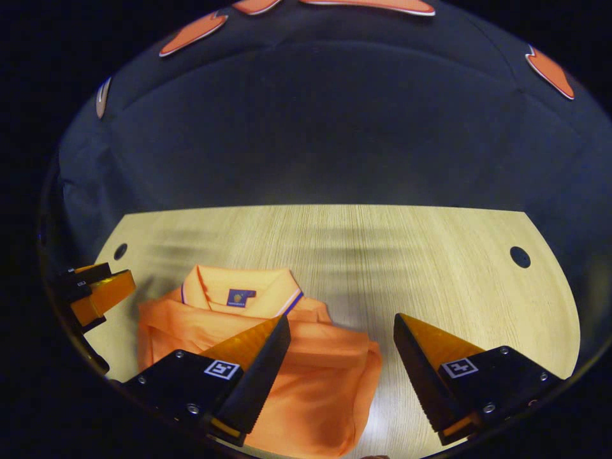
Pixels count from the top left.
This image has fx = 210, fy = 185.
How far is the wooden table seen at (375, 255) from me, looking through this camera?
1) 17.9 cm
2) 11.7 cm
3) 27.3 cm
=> 3
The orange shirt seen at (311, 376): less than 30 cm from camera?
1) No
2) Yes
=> 2
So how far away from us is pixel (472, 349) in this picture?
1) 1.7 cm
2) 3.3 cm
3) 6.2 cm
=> 3
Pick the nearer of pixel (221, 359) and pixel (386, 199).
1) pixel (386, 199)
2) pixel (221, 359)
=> 2
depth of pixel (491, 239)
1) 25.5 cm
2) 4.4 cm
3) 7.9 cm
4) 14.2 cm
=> 1
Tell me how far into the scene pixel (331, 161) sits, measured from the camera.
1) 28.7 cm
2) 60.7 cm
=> 1
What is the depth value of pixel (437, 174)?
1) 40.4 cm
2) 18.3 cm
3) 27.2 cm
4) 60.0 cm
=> 3
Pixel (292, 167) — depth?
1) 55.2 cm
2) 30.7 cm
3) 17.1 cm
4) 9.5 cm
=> 2
